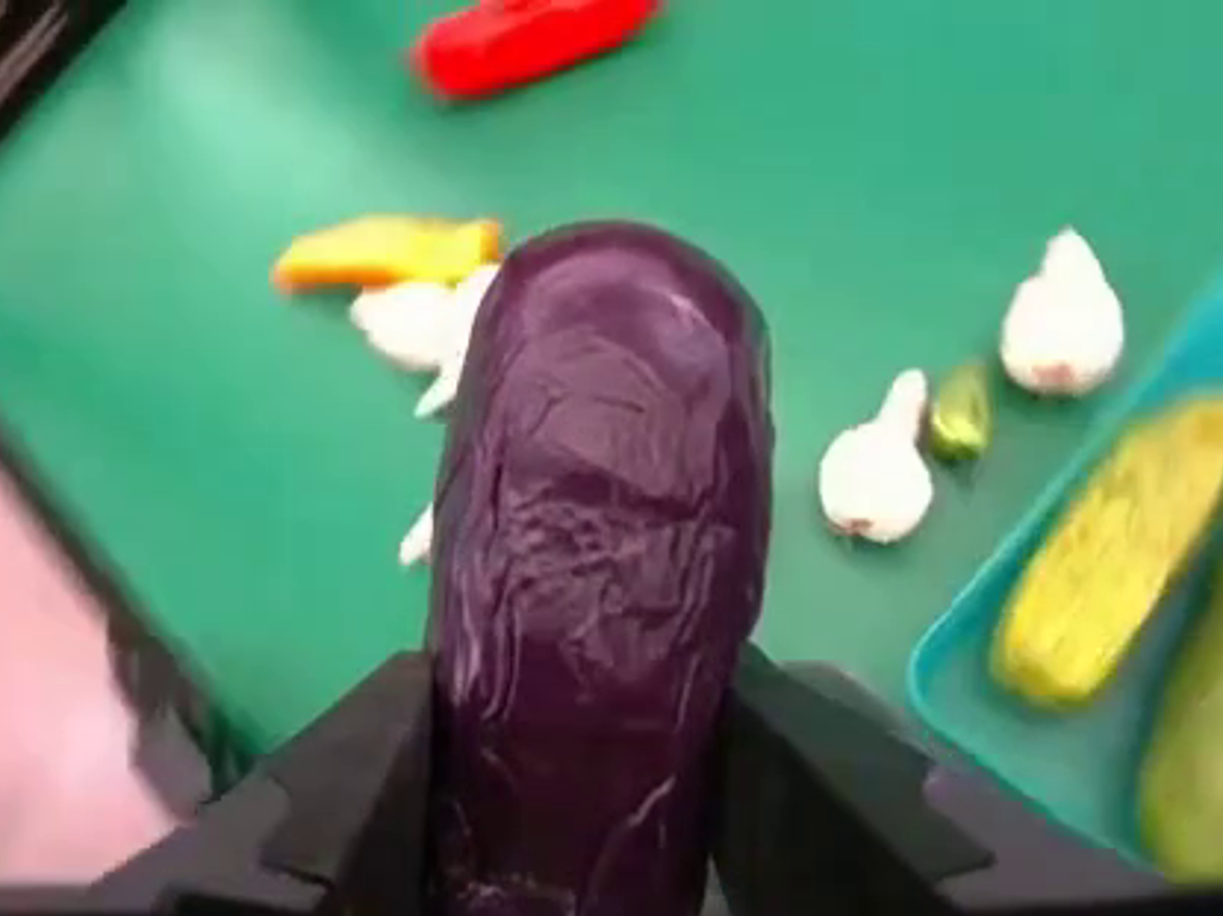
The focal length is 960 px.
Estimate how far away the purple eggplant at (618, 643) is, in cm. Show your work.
Actual size ≈ 3.0 cm
Endpoints: (432, 636), (738, 649)
Size in the image = √((738 − 432)² + (649 − 636)²) = 306 px
Depth = focal length × actual size / size in the image = 960 × 3.0 / 306 = 9.4 cm
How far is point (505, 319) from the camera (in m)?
0.095
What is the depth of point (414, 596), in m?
0.431
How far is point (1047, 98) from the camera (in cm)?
39.4
